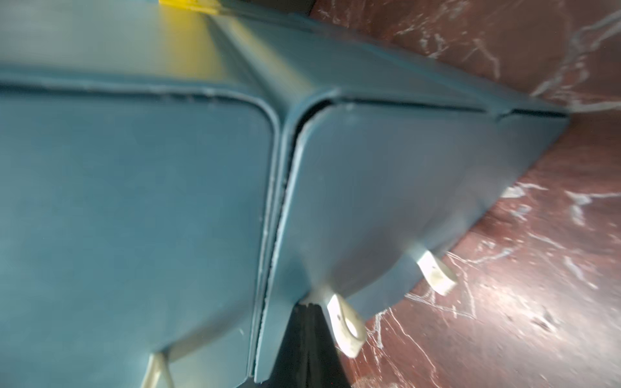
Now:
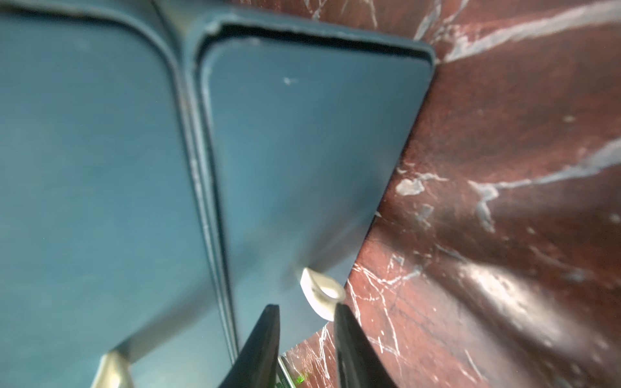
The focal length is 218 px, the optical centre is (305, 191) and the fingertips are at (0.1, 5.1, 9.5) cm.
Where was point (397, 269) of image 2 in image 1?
[485, 252]
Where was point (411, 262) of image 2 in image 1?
[502, 246]
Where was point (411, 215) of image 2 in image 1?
[508, 211]
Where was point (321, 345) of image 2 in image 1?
[377, 320]
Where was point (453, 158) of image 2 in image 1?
[555, 175]
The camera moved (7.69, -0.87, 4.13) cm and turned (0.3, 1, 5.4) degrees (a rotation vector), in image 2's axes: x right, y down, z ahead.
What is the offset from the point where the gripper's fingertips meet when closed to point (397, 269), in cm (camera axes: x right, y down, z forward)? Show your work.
In image 1: (485, 252)
Lens distortion: small
Corrected for the turn = (485, 252) rotated by (-0.3, -1, -5.4) degrees = (484, 236)
Disparity in x = 484 − 397 = 87 px
Pixels from centre = 484 − 305 = 179 px
Depth = (focal length × move right − pixels from centre × move ahead) ÷ disparity = (218 × 7.69 − 179 × 4.13) ÷ 87 = (1676.42 − 739.27) ÷ 87 = 937.15 ÷ 87 = 10.8 cm
Right of the camera ≈ 4.5 cm
Down from the camera ≈ 3.6 cm
Offset = (right, down, depth) − fingertips = (4.5, 3.6, 10.8) − (0.1, 5.1, 9.5) = (4.4, -1.5, 1.3) cm
Between the fingers? no
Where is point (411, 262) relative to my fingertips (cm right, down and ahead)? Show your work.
In image 1: (502, 246)
Lens distortion: small
Corrected for the turn = (502, 246) rotated by (-0.3, -1, -5.4) degrees = (500, 228)
Disparity in x = 500 − 411 = 89 px
Pixels from centre = 500 − 305 = 195 px
Depth = (focal length × move right − pixels from centre × move ahead) ÷ disparity = (218 × 7.69 − 195 × 4.13) ÷ 89 = (1676.42 − 805.35) ÷ 89 = 871.07 ÷ 89 = 9.8 cm
Right of the camera ≈ 4.8 cm
Down from the camera ≈ 3.0 cm
Offset = (right, down, depth) − fingertips = (4.8, 3.0, 9.8) − (0.1, 5.1, 9.5) = (4.7, -2.1, 0.3) cm
Between the fingers? maybe
